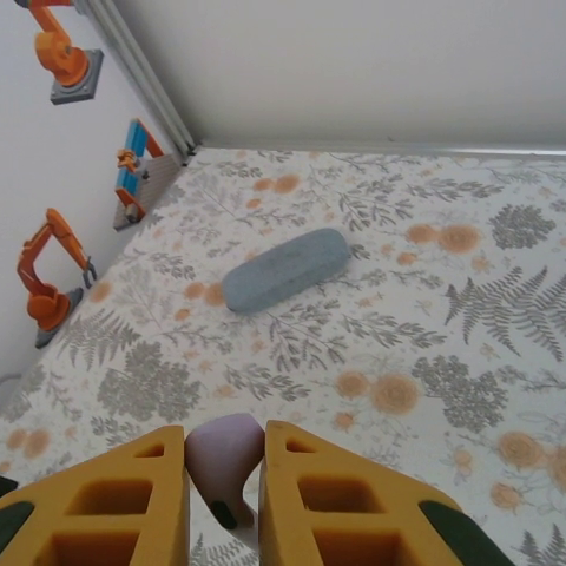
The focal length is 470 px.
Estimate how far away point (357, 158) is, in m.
0.657
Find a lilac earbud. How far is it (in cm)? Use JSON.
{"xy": [224, 448], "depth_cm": 8.7}
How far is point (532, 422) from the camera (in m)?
0.377
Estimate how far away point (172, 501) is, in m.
0.065
